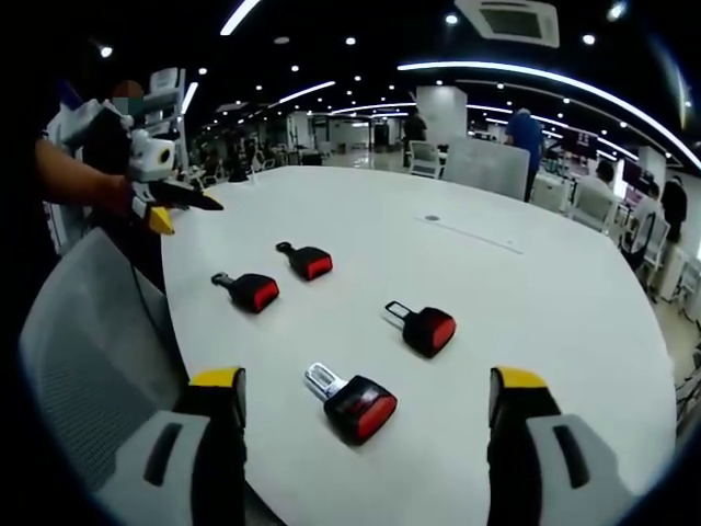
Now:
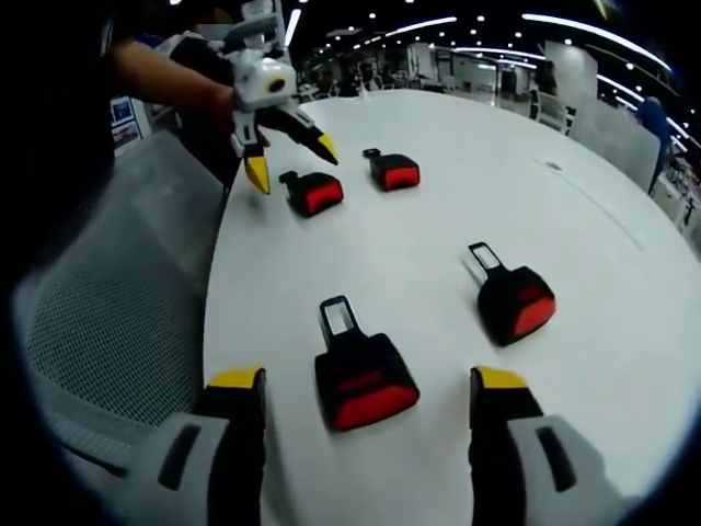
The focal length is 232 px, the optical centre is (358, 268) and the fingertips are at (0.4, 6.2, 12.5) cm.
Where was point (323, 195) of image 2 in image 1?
[265, 294]
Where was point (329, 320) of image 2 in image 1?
[316, 381]
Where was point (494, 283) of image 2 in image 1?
[410, 324]
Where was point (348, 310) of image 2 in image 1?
[325, 372]
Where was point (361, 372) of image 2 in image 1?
[359, 398]
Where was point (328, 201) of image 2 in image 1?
[268, 297]
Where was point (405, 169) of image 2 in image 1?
[321, 260]
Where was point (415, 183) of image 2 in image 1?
[330, 268]
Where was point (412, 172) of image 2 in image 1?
[326, 261]
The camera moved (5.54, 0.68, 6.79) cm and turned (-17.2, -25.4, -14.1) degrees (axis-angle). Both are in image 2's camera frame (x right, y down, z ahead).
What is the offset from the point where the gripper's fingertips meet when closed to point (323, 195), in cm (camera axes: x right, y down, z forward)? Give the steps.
Match in image 1: (265, 294)
Lens distortion: too large to triangulate
Estimated depth ≈ 24.3 cm
Right of the camera ≈ -3.9 cm
Down from the camera ≈ -8.0 cm
From the fingertips = (right, down, depth) − fingertips = (-3.9, -8.0, 24.3) − (0.4, 6.2, 12.5) = (-4.3, -14.2, 11.8) cm
Would the fingertips close on that exact spot? no
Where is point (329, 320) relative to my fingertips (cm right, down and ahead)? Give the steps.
Match in image 1: (316, 381)
Lens distortion: too large to triangulate
Estimated depth ≈ 16.2 cm
Right of the camera = (x − centre x) × depth / focal length = (329 − 358) × 16.2 / 232 = -2.0 cm
Down from the camera = (y − centre y) × depth / focal length = (320 − 268) × 16.2 / 232 = 3.6 cm
From the fingertips = (right, down, depth) − fingertips = (-2.0, 3.6, 16.2) − (0.4, 6.2, 12.5) = (-2.4, -2.6, 3.7) cm
Would the fingertips close on that exact spot? no
